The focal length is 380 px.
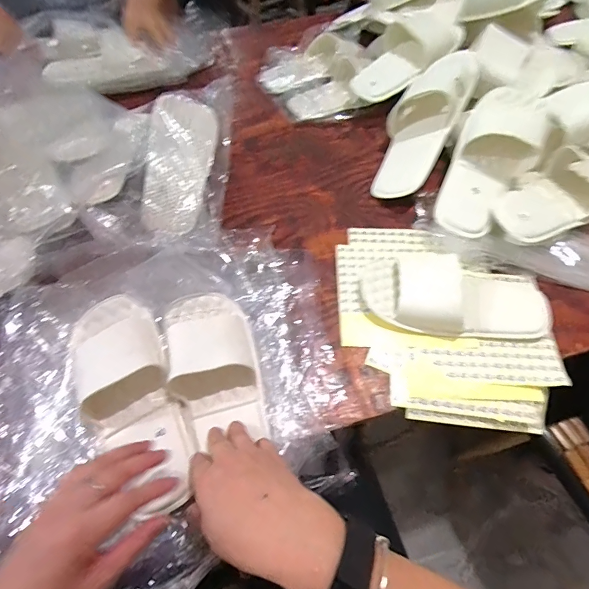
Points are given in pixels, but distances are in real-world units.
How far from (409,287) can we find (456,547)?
79.9 cm

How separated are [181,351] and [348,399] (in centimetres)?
19.7

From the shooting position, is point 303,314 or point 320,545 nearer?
point 320,545

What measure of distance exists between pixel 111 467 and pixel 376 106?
686 millimetres

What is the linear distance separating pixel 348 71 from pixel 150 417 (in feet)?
2.247

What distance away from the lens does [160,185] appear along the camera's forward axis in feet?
1.843

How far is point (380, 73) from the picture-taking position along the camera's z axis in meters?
0.682

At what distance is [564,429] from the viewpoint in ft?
2.105

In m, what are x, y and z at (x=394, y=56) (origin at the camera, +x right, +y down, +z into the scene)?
(0.184, -0.438, 0.706)

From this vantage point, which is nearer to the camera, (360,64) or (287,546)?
(287,546)

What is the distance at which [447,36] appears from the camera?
2.227ft

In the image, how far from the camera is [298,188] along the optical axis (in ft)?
2.065

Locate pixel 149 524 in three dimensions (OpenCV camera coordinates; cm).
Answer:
(-11.9, 18.9, 31.5)

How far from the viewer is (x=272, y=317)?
1.618ft

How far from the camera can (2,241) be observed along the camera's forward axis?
44.1 cm

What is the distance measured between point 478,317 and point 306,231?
26.2 centimetres

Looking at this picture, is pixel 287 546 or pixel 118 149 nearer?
pixel 287 546

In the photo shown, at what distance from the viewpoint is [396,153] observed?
0.627 m

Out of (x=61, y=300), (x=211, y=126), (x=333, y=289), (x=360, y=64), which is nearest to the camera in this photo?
(x=61, y=300)

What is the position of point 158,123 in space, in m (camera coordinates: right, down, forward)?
(-0.205, -0.258, 0.579)

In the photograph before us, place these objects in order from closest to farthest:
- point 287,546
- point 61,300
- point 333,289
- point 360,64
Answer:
point 287,546 < point 61,300 < point 333,289 < point 360,64

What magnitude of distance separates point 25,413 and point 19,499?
0.280 feet

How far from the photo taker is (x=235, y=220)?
0.577 m
